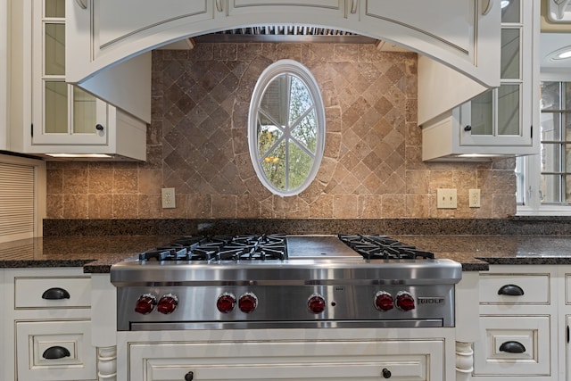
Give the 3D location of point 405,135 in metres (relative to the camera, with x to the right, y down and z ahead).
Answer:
(0.74, -0.34, 1.98)

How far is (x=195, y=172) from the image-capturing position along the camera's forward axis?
195 cm

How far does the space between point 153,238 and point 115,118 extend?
675 millimetres

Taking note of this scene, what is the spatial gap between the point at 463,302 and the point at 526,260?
36 centimetres

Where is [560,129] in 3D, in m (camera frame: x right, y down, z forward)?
(1.86, -0.41, 2.18)

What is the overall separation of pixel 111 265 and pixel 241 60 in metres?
1.39

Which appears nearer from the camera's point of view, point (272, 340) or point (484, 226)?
point (272, 340)

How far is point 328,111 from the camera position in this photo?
1982mm

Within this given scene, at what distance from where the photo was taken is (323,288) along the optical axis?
1149 mm

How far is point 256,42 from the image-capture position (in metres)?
1.97

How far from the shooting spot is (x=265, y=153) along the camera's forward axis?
217cm

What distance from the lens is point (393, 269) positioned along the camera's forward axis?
1146mm

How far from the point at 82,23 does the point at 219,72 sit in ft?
2.84

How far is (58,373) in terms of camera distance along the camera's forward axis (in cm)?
126

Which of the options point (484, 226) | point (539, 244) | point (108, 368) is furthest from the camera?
point (484, 226)

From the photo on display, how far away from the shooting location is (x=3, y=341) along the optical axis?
125cm

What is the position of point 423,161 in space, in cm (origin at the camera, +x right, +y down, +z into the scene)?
(84, -17, 197)

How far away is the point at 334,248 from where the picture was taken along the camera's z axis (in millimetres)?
1472

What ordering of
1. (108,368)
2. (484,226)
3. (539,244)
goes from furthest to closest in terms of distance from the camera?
(484,226)
(539,244)
(108,368)

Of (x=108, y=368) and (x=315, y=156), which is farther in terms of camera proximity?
(x=315, y=156)

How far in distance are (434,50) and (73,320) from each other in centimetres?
175

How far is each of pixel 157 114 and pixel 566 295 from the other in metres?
2.20

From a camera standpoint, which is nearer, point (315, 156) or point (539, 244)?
point (539, 244)
